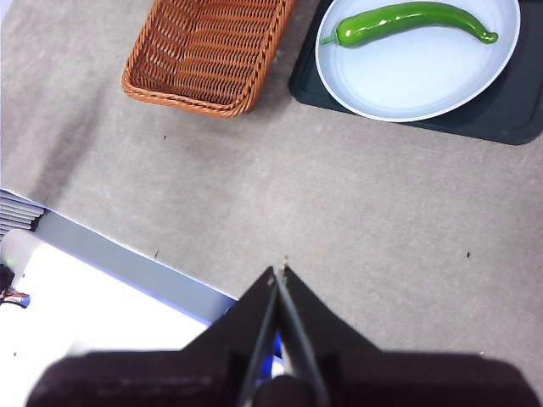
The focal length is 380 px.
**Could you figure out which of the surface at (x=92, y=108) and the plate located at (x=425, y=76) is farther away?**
surface at (x=92, y=108)

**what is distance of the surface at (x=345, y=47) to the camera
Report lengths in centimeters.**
43.9

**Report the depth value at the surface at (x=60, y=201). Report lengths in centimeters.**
56.1

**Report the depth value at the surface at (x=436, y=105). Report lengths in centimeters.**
39.0

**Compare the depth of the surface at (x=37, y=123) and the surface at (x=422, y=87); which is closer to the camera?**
surface at (x=422, y=87)

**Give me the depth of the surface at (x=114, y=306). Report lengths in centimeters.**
48.7

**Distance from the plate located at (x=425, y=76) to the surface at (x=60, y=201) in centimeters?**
51.5

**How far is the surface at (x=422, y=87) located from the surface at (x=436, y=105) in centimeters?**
2.8

